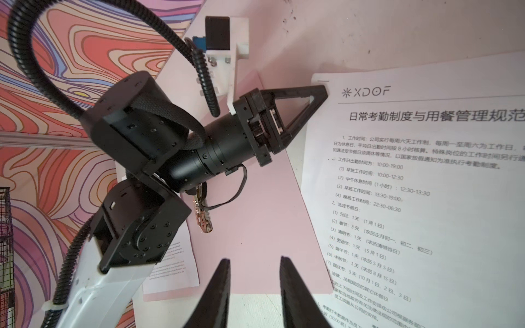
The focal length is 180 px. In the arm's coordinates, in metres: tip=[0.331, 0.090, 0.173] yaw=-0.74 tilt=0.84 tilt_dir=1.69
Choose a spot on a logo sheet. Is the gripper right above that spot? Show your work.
Logo sheet: pixel (411, 184)
Where the gripper would land: (337, 213)
Gap right in the image ≈ 0.068 m
Gap up in the image ≈ 0.034 m
Image right, in the arm's axes = (cos(yaw), sin(yaw)) = (cos(-0.74), sin(-0.74)) = (0.738, -0.674)
Image up, in the arm's axes = (-sin(yaw), cos(yaw)) = (0.674, 0.738)
Move = gap right · image right + gap up · image up = 0.068 · (0.738, -0.674) + 0.034 · (0.674, 0.738) = (0.073, -0.021) m
New position = tip + move = (0.331, 0.090) + (0.073, -0.021) = (0.404, 0.069) m
Length of the move = √(0.073² + (-0.021)²) = 0.076 m
Lined up (within 0.02 m)? 0.076 ≥ 0.02, so no
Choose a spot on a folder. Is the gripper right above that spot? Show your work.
Folder: pixel (256, 227)
Where the gripper would land: (337, 213)
Gap right in the image ≈ -0.122 m
Gap up in the image ≈ -0.037 m
Image right, in the arm's axes = (cos(yaw), sin(yaw)) = (cos(-0.74), sin(-0.74)) = (0.738, -0.674)
Image up, in the arm's axes = (-sin(yaw), cos(yaw)) = (0.674, 0.738)
Move = gap right · image right + gap up · image up = -0.122 · (0.738, -0.674) + (-0.037) · (0.674, 0.738) = (-0.115, 0.055) m
New position = tip + move = (0.331, 0.090) + (-0.115, 0.055) = (0.216, 0.145) m
Length of the move = √((-0.115)² + 0.055²) = 0.127 m
Lined up (within 0.02 m)? 0.127 ≥ 0.02, so no
